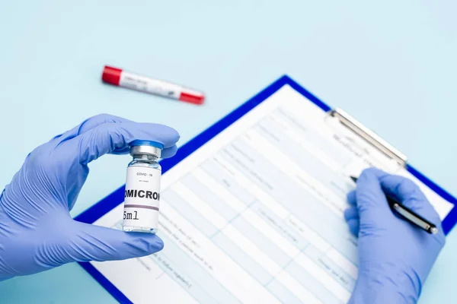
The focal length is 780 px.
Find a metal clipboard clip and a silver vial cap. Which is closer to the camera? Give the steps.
Metal clipboard clip: at (369, 136), depth ~ 71.1 cm
Silver vial cap: at (146, 148), depth ~ 54.8 cm
Comparison: 54.8 < 71.1
Closer to the camera: silver vial cap
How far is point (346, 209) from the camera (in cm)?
67.3
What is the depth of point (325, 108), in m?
0.725
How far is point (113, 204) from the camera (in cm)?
64.4
